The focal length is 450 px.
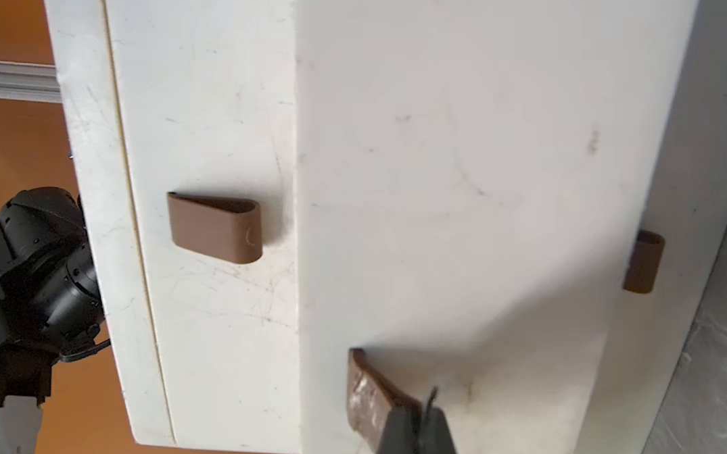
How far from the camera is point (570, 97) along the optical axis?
77mm

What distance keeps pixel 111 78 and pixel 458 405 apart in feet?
0.492

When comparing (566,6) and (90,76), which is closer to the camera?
(566,6)

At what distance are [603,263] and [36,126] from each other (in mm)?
923

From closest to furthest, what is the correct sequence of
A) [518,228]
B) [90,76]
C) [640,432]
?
1. [518,228]
2. [90,76]
3. [640,432]

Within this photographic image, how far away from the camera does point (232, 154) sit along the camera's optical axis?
17.1cm

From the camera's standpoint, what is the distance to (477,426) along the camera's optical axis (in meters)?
0.116

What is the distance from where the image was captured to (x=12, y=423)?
0.393 metres

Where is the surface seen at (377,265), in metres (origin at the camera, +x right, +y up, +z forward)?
(0.004, -0.007, 0.096)

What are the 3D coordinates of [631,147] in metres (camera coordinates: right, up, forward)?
(0.052, 0.014, 0.081)

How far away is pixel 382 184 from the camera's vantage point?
8.8cm

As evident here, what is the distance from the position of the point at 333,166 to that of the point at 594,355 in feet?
0.240

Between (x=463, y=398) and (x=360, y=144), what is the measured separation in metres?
0.064

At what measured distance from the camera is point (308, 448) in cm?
12.1

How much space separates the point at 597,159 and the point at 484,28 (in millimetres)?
33

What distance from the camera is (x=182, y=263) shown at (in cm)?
19.3

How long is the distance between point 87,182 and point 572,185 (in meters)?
0.172

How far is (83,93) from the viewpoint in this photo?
16.7 cm

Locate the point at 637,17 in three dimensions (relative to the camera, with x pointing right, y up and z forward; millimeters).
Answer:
(47, 33, 69)

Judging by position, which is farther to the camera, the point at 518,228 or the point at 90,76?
the point at 90,76

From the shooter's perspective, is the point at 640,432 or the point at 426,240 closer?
the point at 426,240

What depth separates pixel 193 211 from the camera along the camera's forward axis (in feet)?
0.578

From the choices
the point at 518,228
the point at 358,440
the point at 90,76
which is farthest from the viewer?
the point at 90,76
